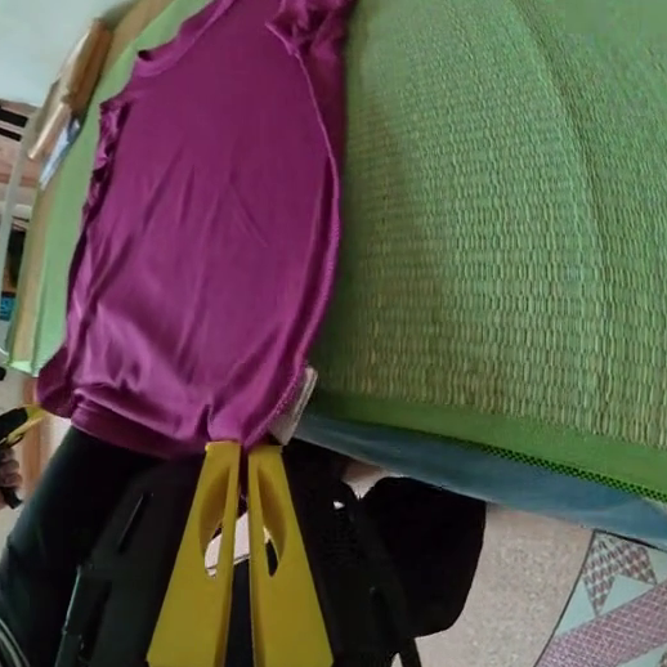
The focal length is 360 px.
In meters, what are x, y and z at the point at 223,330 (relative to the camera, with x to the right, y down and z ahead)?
(-0.095, -0.005, 0.315)

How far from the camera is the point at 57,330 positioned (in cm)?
64.4

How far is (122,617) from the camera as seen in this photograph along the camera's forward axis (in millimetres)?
44

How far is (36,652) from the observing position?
8.09 inches

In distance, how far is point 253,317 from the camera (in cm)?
30.0

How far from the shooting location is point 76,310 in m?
0.55

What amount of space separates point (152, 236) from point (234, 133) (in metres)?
0.16

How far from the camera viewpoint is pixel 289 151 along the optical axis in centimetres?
31.8

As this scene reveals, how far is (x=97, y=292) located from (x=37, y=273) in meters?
0.66

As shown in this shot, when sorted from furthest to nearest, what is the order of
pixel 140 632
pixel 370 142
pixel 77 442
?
pixel 77 442, pixel 370 142, pixel 140 632

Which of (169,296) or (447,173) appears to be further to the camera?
(169,296)

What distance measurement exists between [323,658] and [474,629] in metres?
1.00

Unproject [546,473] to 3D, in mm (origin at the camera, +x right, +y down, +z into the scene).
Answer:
(122, 65, 179)

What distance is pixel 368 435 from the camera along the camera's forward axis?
0.24 m

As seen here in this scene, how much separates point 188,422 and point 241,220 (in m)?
0.20

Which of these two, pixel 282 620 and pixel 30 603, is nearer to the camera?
pixel 282 620

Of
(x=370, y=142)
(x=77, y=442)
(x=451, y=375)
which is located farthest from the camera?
(x=77, y=442)

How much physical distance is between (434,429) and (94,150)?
90.8 cm

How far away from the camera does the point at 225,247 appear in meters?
0.34

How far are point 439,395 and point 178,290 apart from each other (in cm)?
28.0

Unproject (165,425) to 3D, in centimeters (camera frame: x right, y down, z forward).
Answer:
(-17.5, 9.1, 34.3)

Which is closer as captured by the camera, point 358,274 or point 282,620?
point 282,620

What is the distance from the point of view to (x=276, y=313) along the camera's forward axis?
0.938 feet
